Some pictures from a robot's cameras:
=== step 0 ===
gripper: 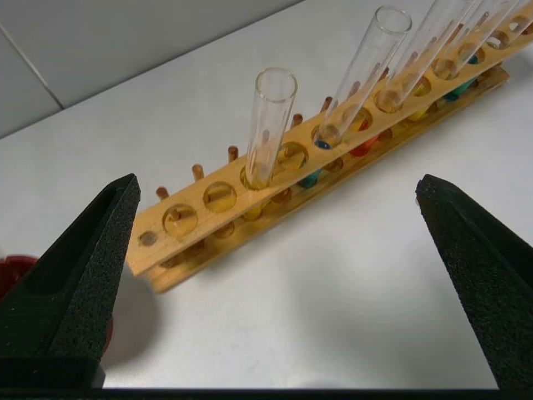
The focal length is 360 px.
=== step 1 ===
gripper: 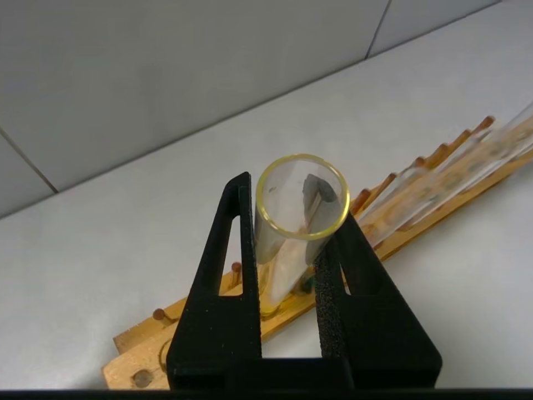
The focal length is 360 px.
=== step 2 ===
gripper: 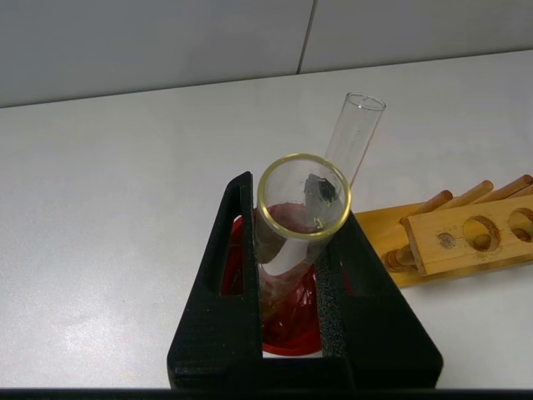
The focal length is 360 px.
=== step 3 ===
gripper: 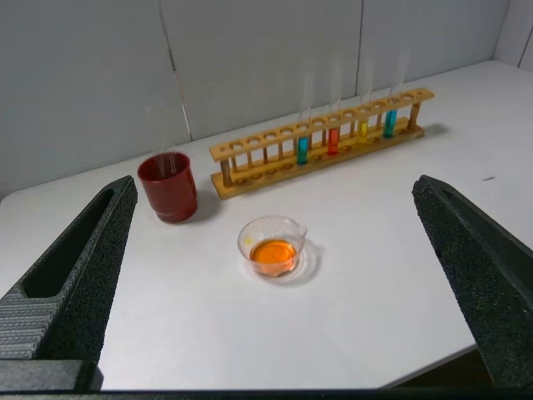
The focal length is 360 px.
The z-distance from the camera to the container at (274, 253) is 19.4 inches.
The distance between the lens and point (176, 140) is 29.6 inches.
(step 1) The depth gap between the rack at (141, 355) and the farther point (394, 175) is 3.7 inches.
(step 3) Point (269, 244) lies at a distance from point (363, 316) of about 6.2 inches.
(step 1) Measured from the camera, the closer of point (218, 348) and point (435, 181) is point (218, 348).
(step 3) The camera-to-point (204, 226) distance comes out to 21.8 inches.
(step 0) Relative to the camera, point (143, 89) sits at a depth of 14.7 inches.
